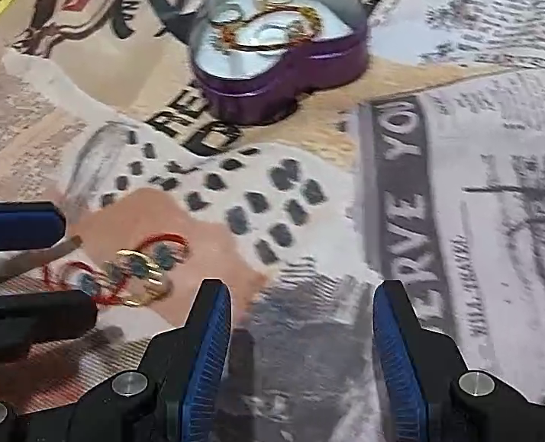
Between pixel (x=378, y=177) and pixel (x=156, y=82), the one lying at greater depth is pixel (x=156, y=82).
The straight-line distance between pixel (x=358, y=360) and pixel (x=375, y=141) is 9.0 cm.
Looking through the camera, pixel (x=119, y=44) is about 29.2 cm away.
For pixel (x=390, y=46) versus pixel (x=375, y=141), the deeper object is pixel (x=390, y=46).
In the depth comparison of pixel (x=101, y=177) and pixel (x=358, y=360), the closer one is pixel (x=358, y=360).
